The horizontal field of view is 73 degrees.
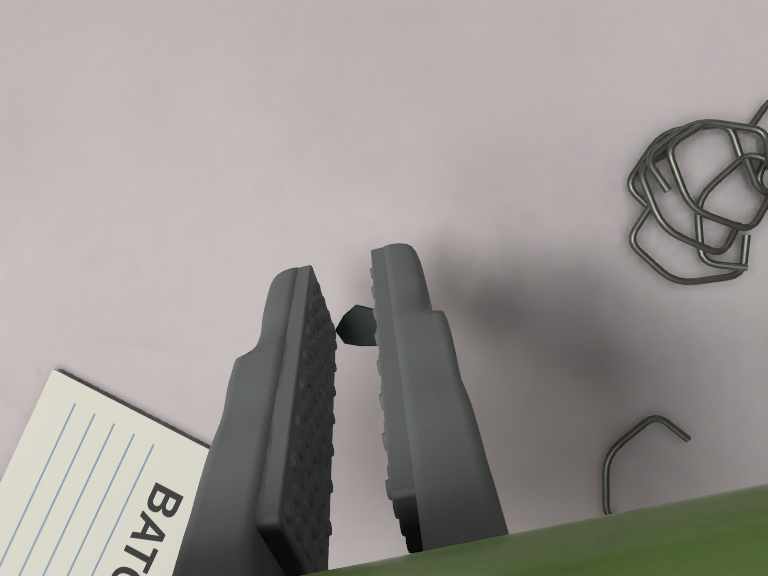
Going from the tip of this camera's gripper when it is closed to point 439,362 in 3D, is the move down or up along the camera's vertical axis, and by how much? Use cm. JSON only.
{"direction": "down", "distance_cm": 1.9}

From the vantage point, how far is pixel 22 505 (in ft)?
0.63

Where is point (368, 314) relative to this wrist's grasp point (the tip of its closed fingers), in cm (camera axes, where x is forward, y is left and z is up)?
(-1.0, -0.5, -1.4)

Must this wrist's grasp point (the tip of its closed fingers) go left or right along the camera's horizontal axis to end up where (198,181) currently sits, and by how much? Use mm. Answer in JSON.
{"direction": "left", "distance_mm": 60}

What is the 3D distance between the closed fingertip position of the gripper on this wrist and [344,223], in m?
0.04

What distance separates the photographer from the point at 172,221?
0.19 meters

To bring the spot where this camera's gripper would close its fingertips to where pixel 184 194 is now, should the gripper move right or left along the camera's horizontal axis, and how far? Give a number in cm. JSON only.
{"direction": "left", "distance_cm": 6.5}

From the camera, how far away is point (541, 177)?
18.3 cm

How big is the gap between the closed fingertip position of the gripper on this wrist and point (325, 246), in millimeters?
45

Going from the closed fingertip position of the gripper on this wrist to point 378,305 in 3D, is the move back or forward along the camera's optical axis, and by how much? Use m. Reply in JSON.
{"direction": "back", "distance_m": 0.042}

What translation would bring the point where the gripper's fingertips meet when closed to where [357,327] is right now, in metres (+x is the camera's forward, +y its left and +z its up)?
(-0.010, -0.002, -0.017)

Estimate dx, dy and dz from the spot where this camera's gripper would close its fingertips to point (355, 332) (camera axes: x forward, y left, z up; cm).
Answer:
(-1.0, -0.1, -1.9)

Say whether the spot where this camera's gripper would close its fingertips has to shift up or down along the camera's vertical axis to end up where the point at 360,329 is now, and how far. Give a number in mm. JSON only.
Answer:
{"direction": "down", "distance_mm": 18}

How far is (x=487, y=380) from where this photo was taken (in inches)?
7.24

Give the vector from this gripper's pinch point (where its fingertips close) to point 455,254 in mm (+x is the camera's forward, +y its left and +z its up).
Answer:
(39, -34, 5)

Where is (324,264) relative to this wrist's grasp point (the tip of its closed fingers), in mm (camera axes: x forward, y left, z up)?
(43, 13, 1)

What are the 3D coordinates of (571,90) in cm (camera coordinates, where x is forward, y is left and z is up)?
(18.2, -6.6, 6.9)
